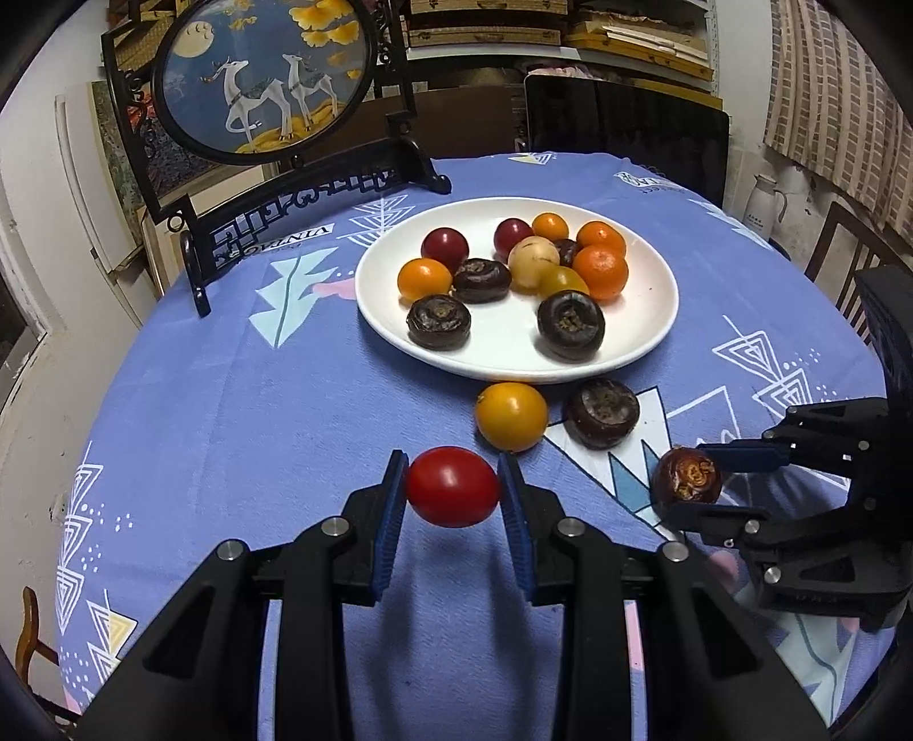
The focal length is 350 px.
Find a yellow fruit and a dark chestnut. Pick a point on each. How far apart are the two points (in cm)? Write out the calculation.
Yellow fruit: at (511, 416), depth ≈ 16.7 cm
Dark chestnut: at (601, 412), depth ≈ 17.3 cm
Difference across the image ≈ 5.0 cm
Depth difference = 17.3 − 16.7 = 0.6 cm
Distance = √(difference across the image² + depth difference²) = √(5.0² + 0.6²) = 5.0 cm
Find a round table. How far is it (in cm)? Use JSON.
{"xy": [240, 399], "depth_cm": 23.1}
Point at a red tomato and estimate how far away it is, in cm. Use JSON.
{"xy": [452, 493], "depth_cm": 10.4}
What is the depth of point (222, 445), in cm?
20.3
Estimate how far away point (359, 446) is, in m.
0.197
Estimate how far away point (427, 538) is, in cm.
15.7
